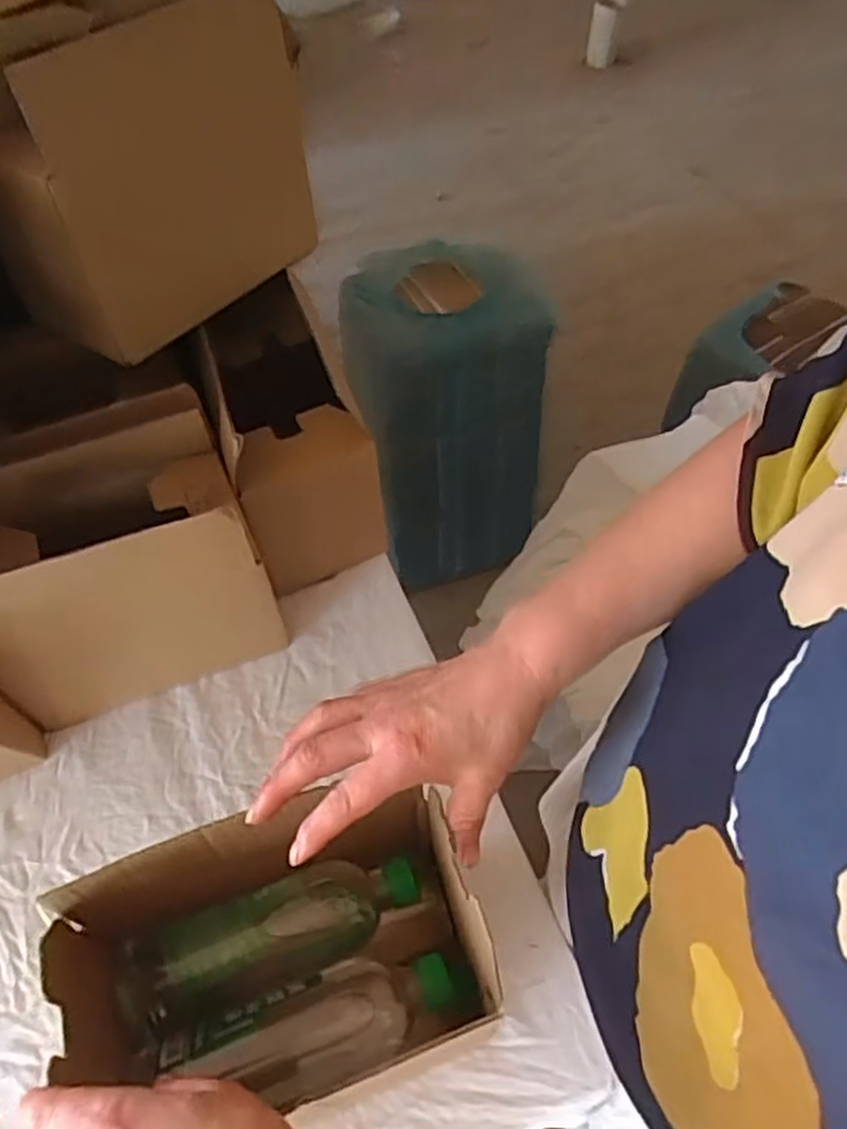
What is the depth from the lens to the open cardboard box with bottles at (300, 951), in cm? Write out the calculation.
Opposite edges: (40, 957), (497, 957)
Actual size parallel to the image plane ~ 28.4 cm
Apparent size = 497 - 40 = 457 px
Focal length ~ 770 px
Distance = focal length * actual size / apparent size = 770 * 28.4 / 457 = 47.9 cm
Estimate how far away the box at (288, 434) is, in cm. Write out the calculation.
Opposite edges: (240, 299), (344, 571)
Actual size parallel to the image plane ~ 28.5 cm
Apparent size = sqrt((344 - 240)**2 + (571 - 299)**2) = 291 px
Distance = focal length * actual size / apparent size = 770 * 28.5 / 291 = 75.4 cm
